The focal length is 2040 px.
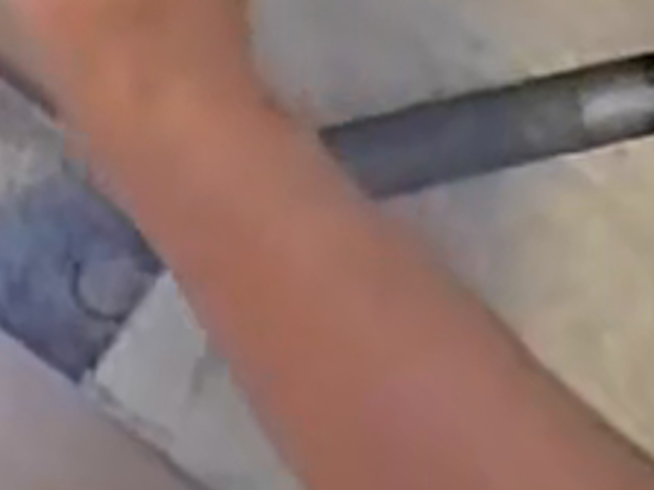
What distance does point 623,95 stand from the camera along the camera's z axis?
505mm

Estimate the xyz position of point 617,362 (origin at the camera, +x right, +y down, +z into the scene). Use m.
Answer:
(0.073, 0.029, 0.517)

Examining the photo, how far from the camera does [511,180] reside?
517 millimetres

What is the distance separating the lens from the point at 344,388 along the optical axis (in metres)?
0.356

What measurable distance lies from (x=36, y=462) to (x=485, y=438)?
20.1 cm

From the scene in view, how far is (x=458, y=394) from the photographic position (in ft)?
1.115

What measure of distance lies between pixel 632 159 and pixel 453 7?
59mm

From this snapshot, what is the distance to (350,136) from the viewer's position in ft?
1.647

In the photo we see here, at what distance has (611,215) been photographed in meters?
0.517

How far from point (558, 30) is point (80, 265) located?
134 millimetres

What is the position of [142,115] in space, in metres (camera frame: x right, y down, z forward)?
(-0.033, -0.023, 0.368)

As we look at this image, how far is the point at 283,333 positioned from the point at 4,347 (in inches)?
6.26

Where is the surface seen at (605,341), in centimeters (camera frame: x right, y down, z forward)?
(7.0, 2.4, 51.7)

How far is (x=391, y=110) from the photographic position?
0.511m

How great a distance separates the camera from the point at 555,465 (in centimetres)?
33.4

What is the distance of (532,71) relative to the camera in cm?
51.5
